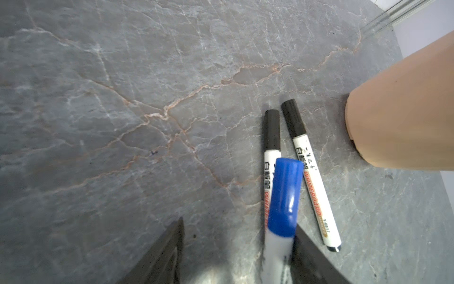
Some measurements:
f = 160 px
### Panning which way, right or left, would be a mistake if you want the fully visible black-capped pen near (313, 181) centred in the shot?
left

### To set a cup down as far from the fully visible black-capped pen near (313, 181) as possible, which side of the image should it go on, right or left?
left

